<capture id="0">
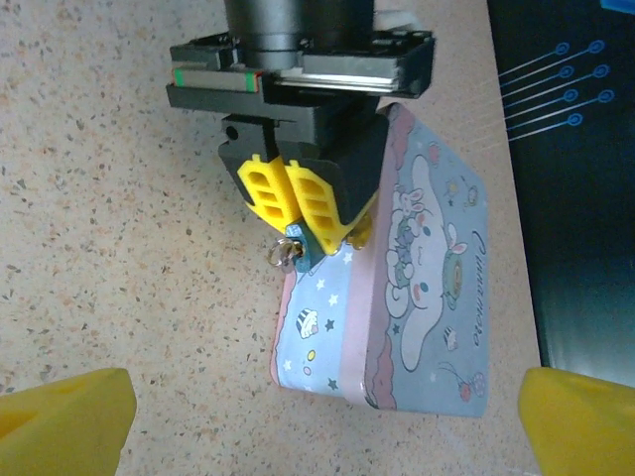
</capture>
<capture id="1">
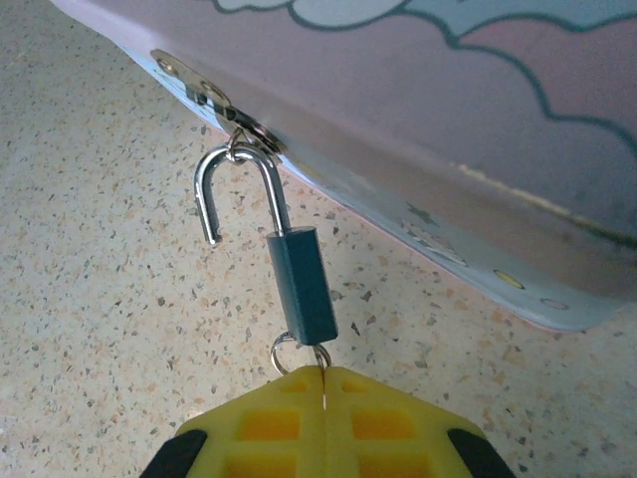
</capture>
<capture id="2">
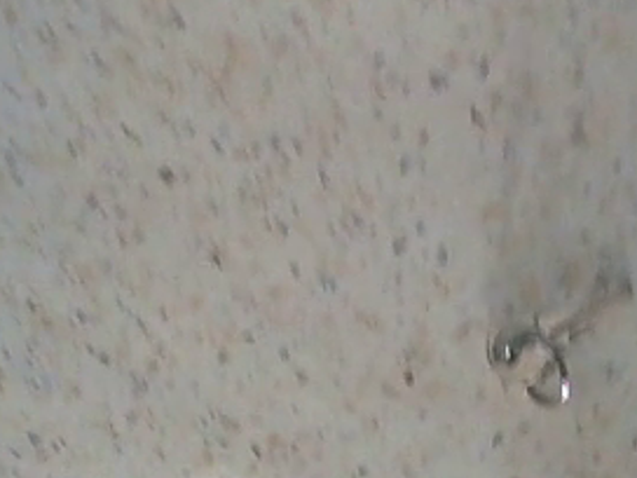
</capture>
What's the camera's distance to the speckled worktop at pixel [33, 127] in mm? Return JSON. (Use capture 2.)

{"answer_mm": 244}

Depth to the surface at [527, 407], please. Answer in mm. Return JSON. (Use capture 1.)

{"answer_mm": 91}

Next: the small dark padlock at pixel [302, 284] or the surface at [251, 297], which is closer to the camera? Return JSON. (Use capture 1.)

{"answer": "small dark padlock at pixel [302, 284]"}

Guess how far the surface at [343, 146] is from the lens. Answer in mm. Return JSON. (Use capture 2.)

{"answer_mm": 198}

